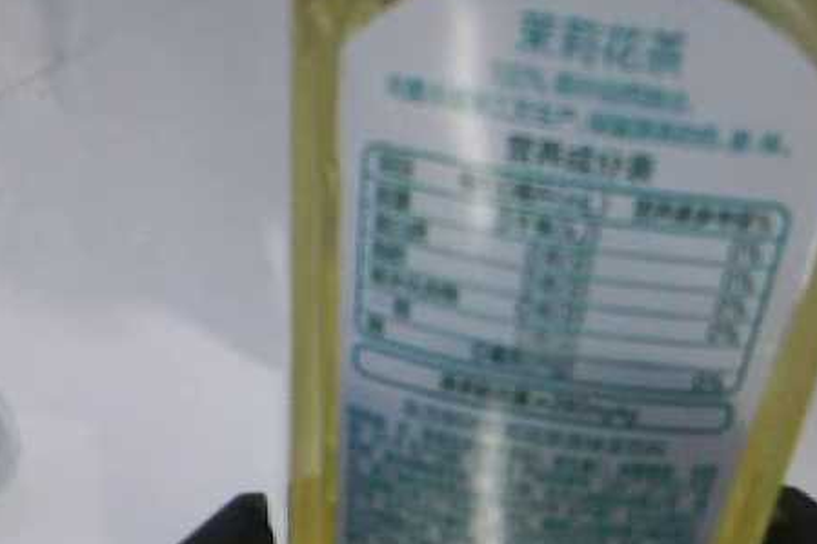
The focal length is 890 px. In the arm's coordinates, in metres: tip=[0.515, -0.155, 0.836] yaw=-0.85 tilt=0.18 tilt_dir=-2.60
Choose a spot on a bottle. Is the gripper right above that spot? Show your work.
Bottle: at (597, 148)
Going straight down, the gripper lands at: (511, 515)
Error right in the picture ≈ 0.007 m
Error up in the picture ≈ 0.061 m
Picture right, in the arm's axes = (cos(yaw), sin(yaw)) = (cos(-0.85), sin(-0.85)) = (0.660, -0.751)
Picture up, in the arm's axes = (-sin(yaw), cos(yaw)) = (0.751, 0.660)
Move = error right * picture right + error up * picture up = 0.007 * (0.660, -0.751) + 0.061 * (0.751, 0.660) = (0.050, 0.035) m
Goal = tip + move = (0.515, -0.155) + (0.050, 0.035) = (0.565, -0.120) m
Length of the move = sqrt(0.050^2 + 0.035^2) = 0.061 m
Lined up (within 0.02 m)? 0.061 >= 0.02, so no
